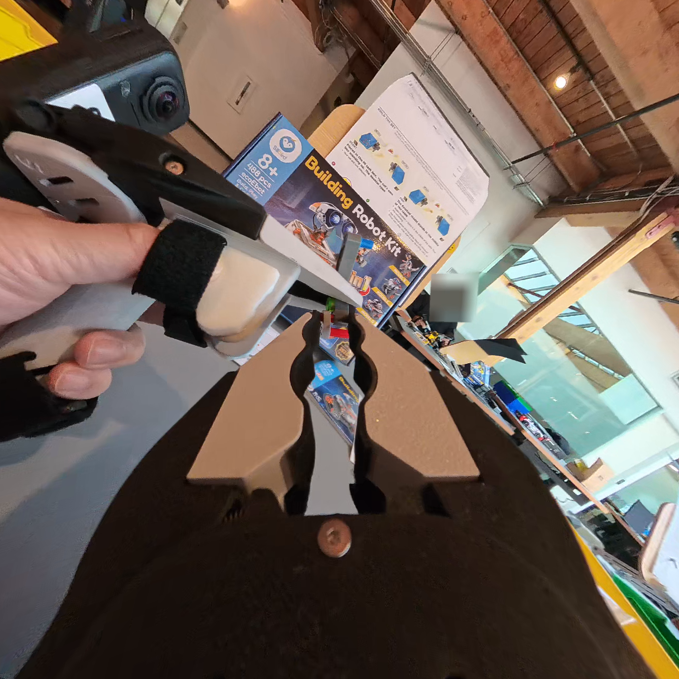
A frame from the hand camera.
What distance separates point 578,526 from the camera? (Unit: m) 4.111 m
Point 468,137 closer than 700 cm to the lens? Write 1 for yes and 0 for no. 1
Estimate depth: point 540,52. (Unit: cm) 300.2 cm
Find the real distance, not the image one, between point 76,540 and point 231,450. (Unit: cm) 13.0 cm
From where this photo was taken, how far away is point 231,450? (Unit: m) 0.070 m
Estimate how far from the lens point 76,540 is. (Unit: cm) 13.1 cm
